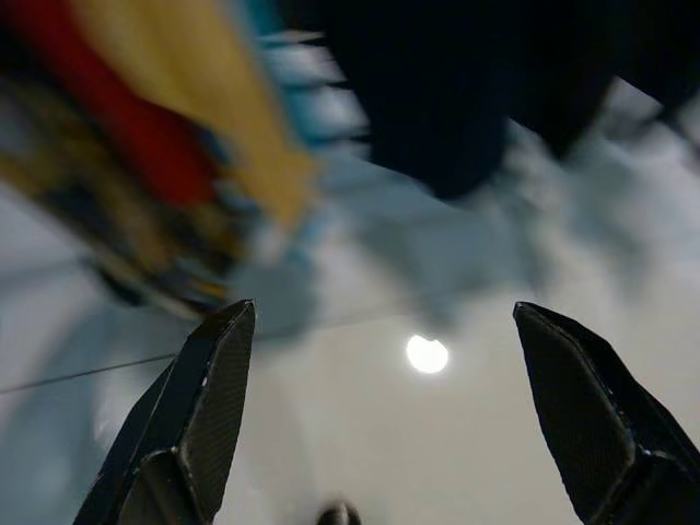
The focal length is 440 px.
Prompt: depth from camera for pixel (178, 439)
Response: 0.066 m

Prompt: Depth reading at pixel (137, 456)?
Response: 0.064 m

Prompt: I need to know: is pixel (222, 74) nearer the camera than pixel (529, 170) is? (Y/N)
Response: Y

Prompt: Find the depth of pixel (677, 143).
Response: 0.852 m

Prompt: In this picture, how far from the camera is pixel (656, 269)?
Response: 0.771 m

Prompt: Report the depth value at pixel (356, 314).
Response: 0.780 m

